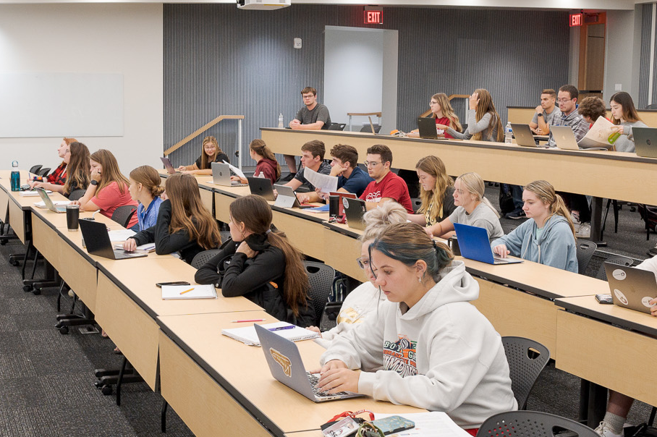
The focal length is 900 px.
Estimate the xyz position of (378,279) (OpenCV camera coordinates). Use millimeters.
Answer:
(162, 198, 2897)

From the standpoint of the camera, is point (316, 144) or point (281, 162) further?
point (281, 162)

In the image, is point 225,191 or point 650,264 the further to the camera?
point 225,191

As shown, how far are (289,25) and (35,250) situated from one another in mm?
7033

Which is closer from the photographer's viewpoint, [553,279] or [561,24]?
[553,279]

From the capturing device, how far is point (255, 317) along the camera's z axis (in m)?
3.88

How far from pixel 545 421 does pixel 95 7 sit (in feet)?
39.0

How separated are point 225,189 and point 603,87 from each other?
9467mm

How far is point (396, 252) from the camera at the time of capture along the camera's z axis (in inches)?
111

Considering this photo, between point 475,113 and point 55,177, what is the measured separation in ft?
15.4

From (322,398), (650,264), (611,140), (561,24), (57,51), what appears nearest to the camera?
(322,398)

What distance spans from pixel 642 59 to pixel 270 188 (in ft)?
31.6

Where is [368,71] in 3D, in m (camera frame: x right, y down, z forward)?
(0.78, -2.83, 17.59)

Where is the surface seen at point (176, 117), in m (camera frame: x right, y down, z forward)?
(-2.32, -1.54, 13.82)

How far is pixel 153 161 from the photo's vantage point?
545 inches

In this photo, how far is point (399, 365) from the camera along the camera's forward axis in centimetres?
303

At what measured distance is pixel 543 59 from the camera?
630 inches

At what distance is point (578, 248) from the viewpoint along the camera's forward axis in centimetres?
540

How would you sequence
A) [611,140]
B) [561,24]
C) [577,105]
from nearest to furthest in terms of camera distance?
[611,140]
[577,105]
[561,24]

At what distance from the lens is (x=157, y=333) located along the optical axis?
3881 millimetres

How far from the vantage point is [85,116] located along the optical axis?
1318 cm

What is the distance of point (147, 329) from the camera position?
4.04 metres

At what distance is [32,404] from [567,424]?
11.3 feet
